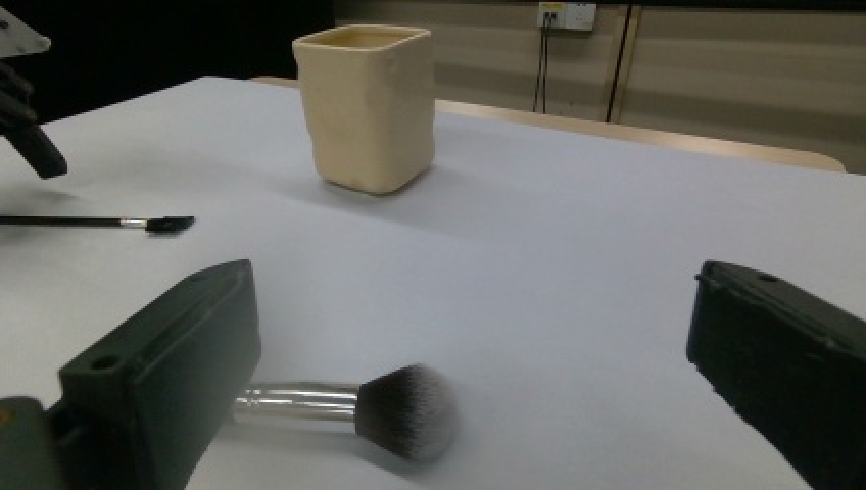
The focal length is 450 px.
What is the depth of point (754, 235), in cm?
28.6
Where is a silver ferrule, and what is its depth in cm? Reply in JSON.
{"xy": [299, 401], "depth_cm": 17.9}
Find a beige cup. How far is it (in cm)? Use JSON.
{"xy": [364, 64], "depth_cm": 28.2}
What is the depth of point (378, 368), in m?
0.208
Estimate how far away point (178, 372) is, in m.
0.061
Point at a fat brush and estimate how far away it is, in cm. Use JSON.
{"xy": [399, 409], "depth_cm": 16.4}
